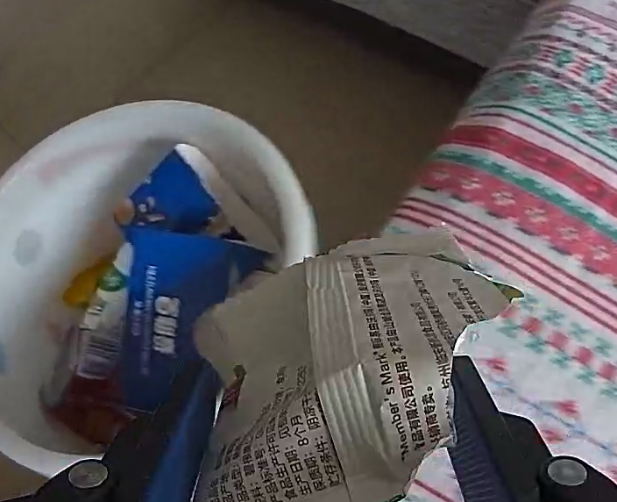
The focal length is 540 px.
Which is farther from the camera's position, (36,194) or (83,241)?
(83,241)

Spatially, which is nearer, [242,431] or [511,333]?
[242,431]

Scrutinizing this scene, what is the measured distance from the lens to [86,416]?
0.241 meters

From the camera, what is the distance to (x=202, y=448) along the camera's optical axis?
107mm

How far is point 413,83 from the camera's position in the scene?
25.73 inches

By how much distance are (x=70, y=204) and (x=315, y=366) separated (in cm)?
23.0

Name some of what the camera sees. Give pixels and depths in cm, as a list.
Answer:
- torn silvery wrapper (343,398): 10.8 cm

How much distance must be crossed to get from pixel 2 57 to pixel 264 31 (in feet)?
1.567

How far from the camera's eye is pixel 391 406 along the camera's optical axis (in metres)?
0.107

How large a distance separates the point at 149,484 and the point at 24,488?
1.731 ft

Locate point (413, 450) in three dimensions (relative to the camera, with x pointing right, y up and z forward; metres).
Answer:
(0.021, -0.041, 0.104)

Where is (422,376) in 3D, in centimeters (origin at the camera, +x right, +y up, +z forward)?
(2.4, -2.7, 11.1)

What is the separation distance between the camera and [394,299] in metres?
0.128

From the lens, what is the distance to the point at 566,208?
0.644ft

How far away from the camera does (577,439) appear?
15.7 cm

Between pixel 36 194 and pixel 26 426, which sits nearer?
pixel 26 426

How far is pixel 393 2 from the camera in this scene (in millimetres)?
526
